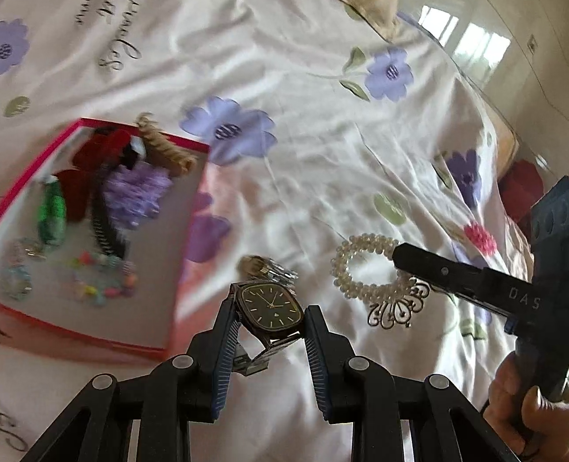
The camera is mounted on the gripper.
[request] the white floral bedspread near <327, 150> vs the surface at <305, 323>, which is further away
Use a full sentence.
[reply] Of the white floral bedspread near <327, 150> and the surface at <305, 323>, the camera is farther from the white floral bedspread near <327, 150>.
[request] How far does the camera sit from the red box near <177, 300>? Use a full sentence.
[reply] The camera is separated from the red box near <177, 300> by 216 millimetres.
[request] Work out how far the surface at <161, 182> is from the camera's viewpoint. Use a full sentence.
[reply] Looking through the camera, the surface at <161, 182> is about 266 millimetres away.
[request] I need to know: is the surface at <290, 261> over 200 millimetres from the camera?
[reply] yep
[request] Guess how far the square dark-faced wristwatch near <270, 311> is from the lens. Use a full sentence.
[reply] The image puts the square dark-faced wristwatch near <270, 311> at a depth of 118 millimetres.
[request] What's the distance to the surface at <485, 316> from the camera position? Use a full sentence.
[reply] Measured from the camera, the surface at <485, 316> is 339 millimetres away.
